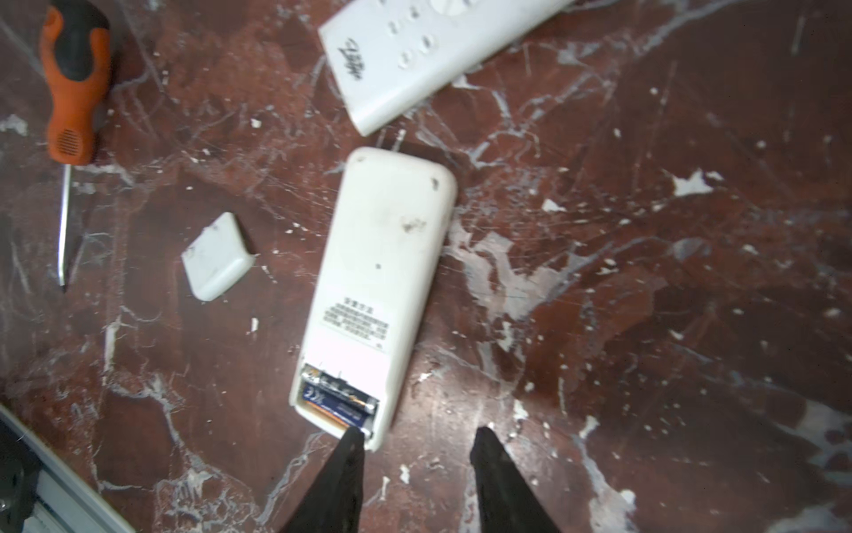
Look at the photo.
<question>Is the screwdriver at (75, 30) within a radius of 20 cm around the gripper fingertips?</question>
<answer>no</answer>
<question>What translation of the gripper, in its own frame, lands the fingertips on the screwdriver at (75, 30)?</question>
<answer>21.7 cm left, 13.0 cm up, 18.0 cm forward</answer>
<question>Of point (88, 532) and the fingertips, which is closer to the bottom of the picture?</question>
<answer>point (88, 532)</answer>
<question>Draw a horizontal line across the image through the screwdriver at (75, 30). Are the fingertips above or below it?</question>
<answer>below</answer>
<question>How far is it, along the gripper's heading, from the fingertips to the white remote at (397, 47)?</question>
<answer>approximately 10.0 cm</answer>
